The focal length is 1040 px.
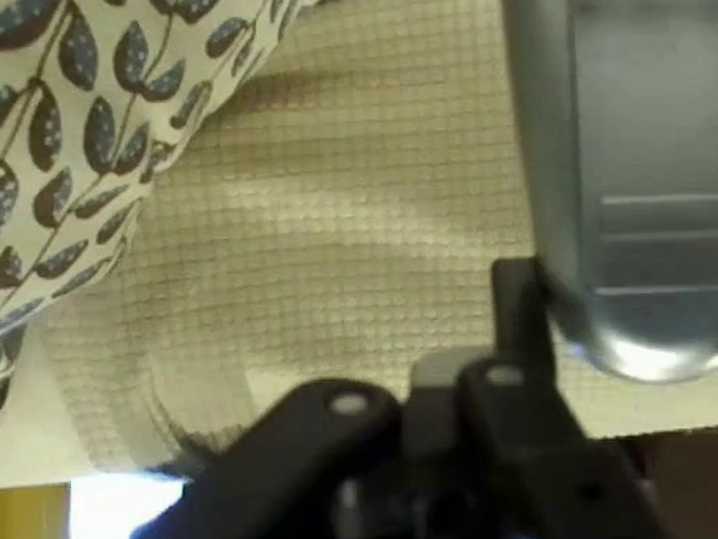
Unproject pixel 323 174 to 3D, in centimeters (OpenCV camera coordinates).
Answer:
(-1.4, -3.8, 41.8)

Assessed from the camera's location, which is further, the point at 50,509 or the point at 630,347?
the point at 50,509

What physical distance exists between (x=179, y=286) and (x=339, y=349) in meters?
0.070

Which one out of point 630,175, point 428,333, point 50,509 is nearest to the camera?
point 630,175

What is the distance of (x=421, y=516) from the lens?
121 millimetres

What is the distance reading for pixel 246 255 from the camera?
43.4 centimetres

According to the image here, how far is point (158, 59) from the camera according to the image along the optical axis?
0.894 feet

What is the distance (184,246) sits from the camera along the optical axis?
0.434 metres

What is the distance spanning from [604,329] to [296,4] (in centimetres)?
22.1

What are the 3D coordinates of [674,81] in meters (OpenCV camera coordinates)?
(0.041, -0.024, 0.131)

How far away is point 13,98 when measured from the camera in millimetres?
232

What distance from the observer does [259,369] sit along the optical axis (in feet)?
1.465

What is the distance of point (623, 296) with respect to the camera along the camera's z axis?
0.143m

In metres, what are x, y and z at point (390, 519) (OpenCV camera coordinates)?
(0.004, 0.028, 0.120)

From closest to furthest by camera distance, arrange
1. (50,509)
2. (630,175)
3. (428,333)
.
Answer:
(630,175), (428,333), (50,509)

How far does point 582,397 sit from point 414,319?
0.257 ft

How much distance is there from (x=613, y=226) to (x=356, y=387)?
4.3 cm

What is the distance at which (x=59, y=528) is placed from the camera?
0.902 meters

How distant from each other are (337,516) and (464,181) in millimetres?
314

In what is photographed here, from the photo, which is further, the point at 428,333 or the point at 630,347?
the point at 428,333

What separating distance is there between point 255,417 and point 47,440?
3.63 inches

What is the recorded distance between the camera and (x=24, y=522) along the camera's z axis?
890 millimetres
